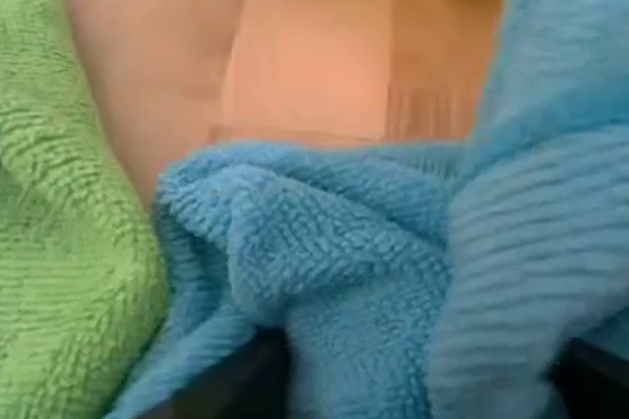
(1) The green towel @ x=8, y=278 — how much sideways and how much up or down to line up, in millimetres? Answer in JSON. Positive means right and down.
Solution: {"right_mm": -80, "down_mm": -20}
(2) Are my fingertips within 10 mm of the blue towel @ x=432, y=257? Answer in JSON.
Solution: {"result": false}
